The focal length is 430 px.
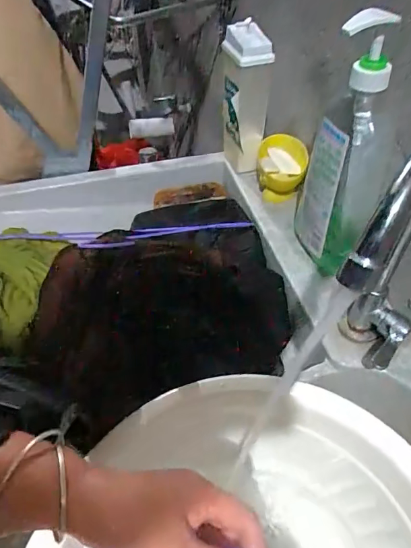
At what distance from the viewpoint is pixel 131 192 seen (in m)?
0.692

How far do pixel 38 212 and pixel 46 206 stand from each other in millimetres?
17

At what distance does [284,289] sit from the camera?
1.730 ft

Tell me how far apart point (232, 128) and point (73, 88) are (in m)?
0.261

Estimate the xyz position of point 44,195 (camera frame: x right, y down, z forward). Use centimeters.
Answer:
(-25.2, -12.3, 67.0)

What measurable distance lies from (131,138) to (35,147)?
124.5 centimetres

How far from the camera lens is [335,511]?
0.463 metres

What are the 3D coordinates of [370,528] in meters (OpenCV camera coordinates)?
(0.169, 0.261, 0.440)

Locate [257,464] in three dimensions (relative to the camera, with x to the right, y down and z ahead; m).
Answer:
(0.062, 0.225, 0.508)

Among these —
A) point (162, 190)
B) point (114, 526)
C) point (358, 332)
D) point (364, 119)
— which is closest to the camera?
point (114, 526)

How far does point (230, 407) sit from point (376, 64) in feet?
1.147

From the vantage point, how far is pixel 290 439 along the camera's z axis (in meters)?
0.497

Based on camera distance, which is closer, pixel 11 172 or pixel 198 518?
pixel 198 518

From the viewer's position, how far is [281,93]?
2.003ft

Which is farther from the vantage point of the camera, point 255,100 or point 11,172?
point 11,172

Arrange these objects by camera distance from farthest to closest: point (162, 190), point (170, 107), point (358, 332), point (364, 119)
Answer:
point (170, 107), point (162, 190), point (358, 332), point (364, 119)

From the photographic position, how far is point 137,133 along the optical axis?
180.6 centimetres

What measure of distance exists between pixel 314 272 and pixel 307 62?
0.284 meters

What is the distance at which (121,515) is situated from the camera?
0.252m

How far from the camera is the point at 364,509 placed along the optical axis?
1.467 ft

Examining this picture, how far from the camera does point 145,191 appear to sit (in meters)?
0.695

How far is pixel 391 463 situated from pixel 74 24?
1093 millimetres

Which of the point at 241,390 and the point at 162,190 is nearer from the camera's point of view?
the point at 241,390
